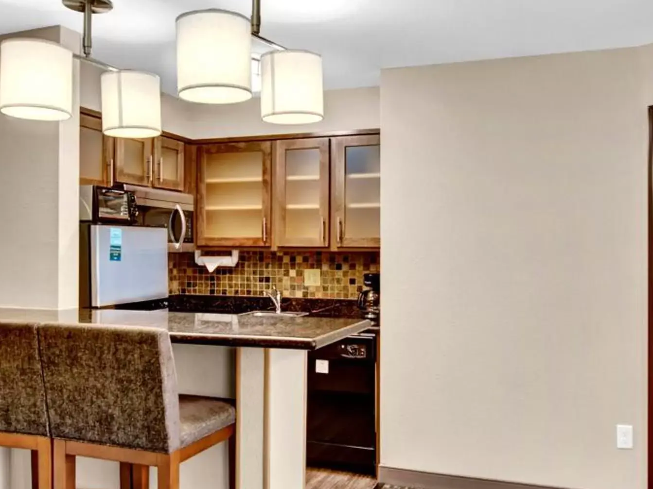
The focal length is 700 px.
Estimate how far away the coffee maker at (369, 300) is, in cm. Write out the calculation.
Endpoints: (373, 271), (373, 323)
Actual size ≈ 32.2 cm
Apparent size = 323 − 271 = 52 px
Distance = focal length × actual size ÷ apparent size = 700 × 32.2 ÷ 52 = 433.5 cm
